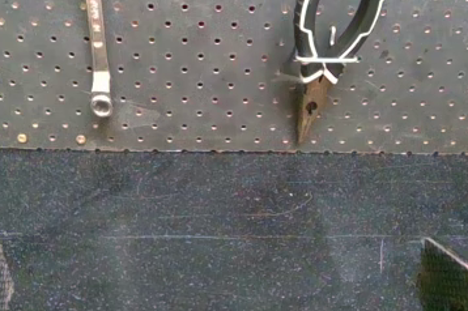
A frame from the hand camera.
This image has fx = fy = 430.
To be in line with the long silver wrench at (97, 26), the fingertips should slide 4 inches left.
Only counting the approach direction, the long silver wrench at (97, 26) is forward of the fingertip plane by 10 inches.
